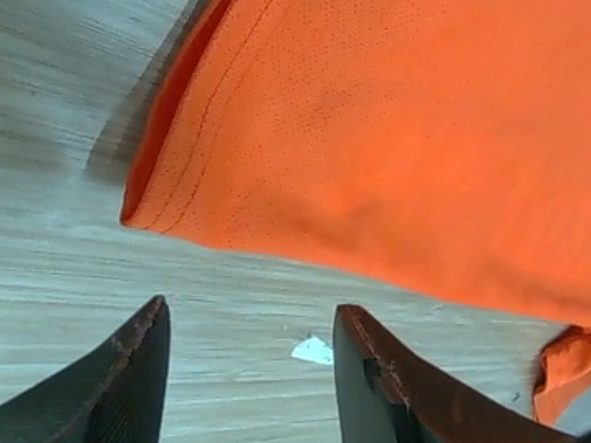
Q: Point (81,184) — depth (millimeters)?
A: 161 mm
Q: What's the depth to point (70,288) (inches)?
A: 7.0 in
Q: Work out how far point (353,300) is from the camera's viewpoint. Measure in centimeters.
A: 26.7 cm
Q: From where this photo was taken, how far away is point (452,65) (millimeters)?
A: 215 mm
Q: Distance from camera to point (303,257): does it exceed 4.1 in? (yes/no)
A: Yes
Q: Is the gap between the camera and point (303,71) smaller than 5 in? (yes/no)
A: No
